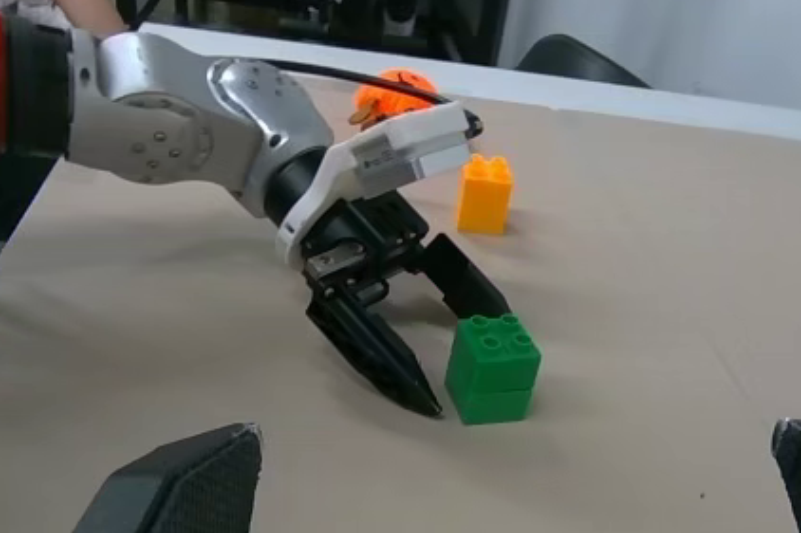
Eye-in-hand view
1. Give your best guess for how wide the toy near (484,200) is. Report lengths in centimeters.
My estimate is 3.0 cm.
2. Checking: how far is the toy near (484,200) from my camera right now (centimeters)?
47.0 cm.
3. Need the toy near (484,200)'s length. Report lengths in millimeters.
My estimate is 47 mm.
